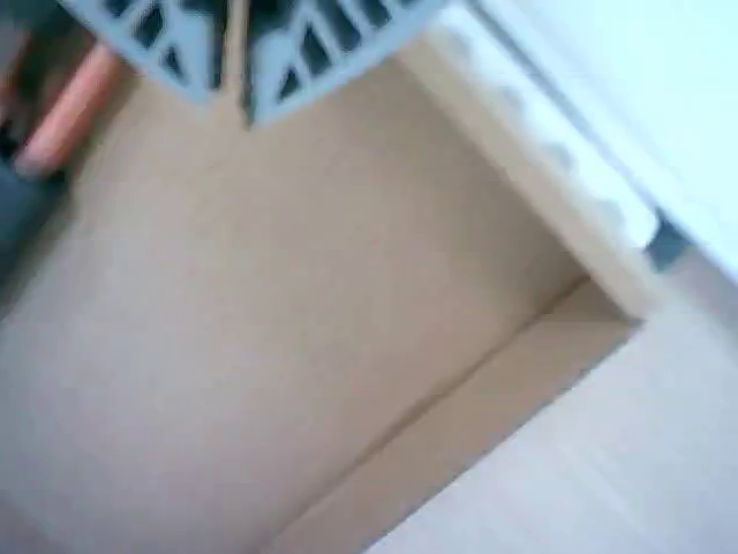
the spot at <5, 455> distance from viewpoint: 189 millimetres
